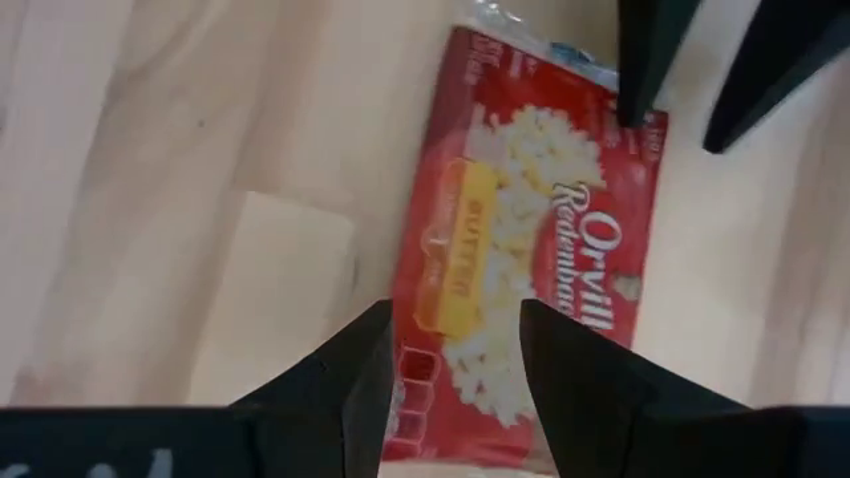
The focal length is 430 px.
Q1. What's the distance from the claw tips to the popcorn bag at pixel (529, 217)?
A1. The popcorn bag at pixel (529, 217) lies roughly 65 mm from the fingertips.

